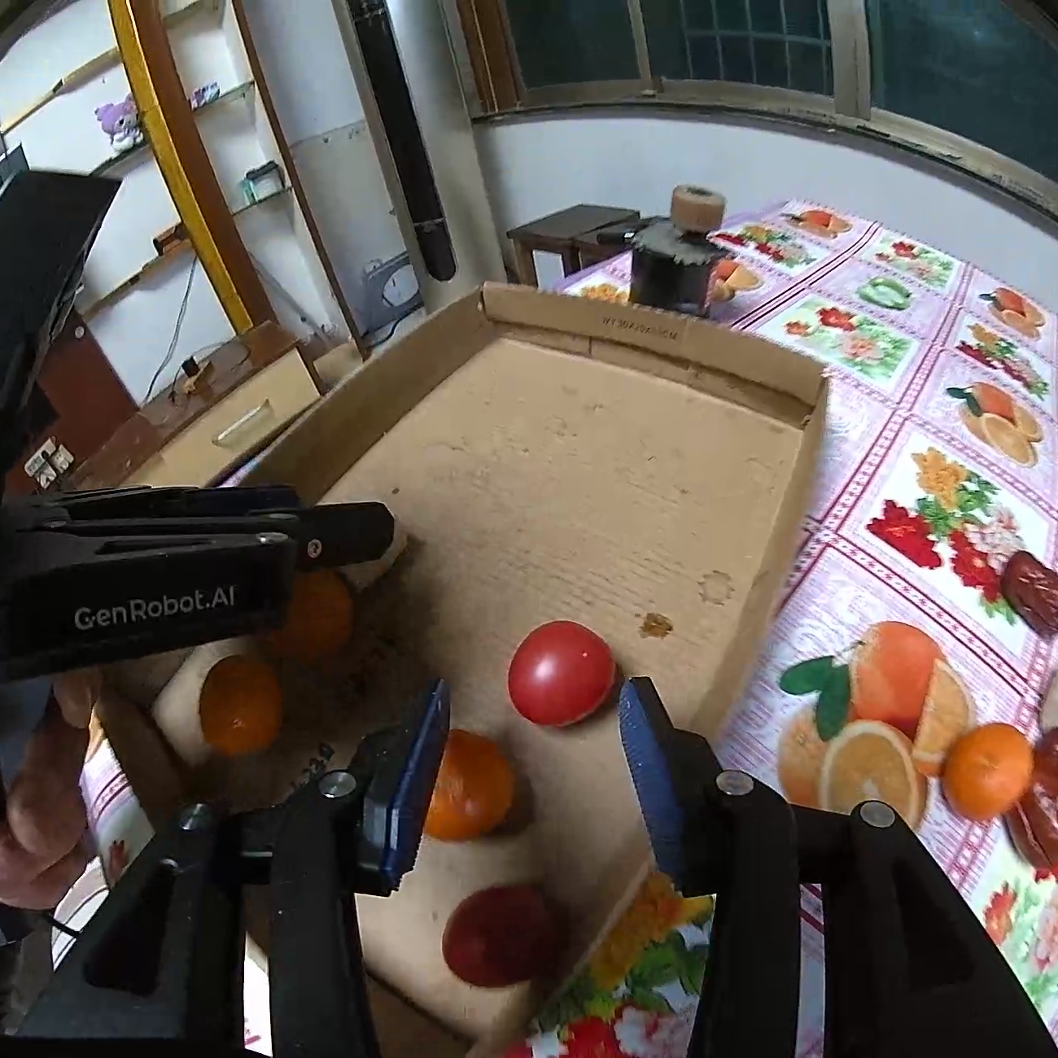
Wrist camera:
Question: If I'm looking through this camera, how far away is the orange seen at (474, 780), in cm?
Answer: Approximately 12.4 cm

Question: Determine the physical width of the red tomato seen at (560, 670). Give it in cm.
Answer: Approximately 2.9 cm

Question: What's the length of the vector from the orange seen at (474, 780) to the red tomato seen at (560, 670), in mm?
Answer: Approximately 39 mm

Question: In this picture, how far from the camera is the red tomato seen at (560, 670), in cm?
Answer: Approximately 13.8 cm

